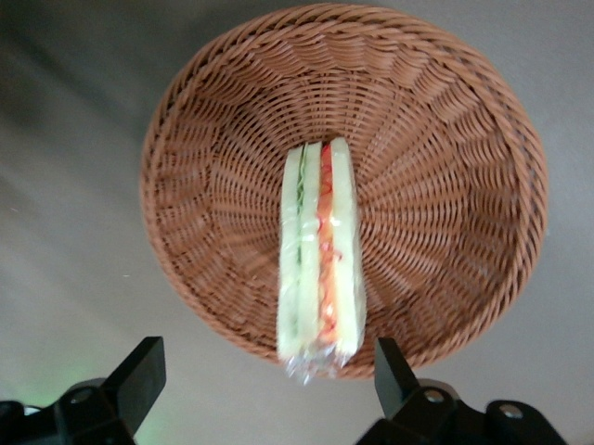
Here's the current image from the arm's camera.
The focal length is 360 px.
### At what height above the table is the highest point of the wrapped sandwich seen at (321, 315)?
0.126 m

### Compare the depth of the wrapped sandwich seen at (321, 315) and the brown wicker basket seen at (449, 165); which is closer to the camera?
the wrapped sandwich

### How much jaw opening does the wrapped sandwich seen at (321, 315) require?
0.054 m

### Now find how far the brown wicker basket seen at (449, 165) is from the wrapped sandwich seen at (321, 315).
0.148 m

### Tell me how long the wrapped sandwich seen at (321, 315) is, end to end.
0.160 m

